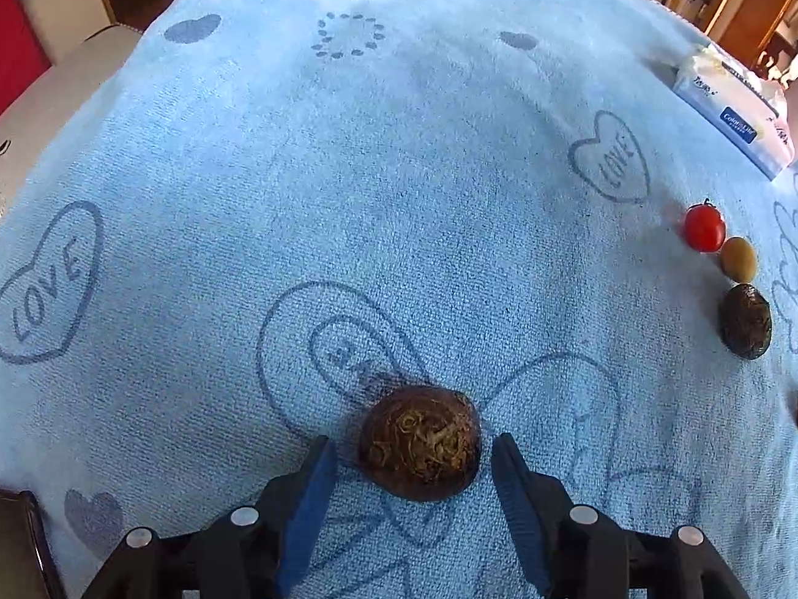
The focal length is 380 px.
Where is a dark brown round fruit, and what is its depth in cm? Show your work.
Position in the image: (422, 435)
Edges: (359, 443), (480, 443)
Span in the image = 480 - 359 = 121 px
Physical span: about 3.8 cm
Depth = focal length * physical span / span in the image = 380 * 3.8 / 121 = 11.9 cm
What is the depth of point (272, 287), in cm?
13.8
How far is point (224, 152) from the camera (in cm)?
14.3
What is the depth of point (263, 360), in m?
0.130
